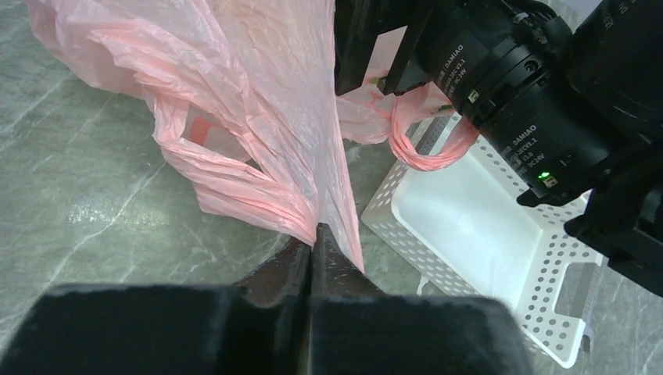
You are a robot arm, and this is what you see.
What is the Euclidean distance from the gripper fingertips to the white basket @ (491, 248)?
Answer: 39.6 cm.
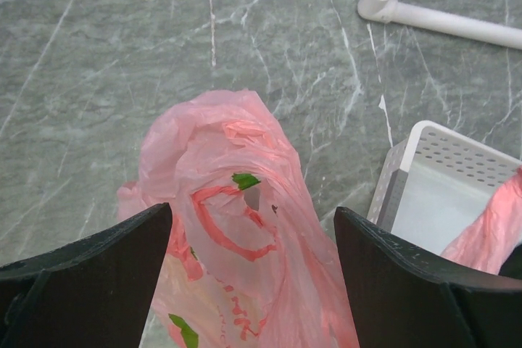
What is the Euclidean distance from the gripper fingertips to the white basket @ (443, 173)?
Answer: 35.5 cm.
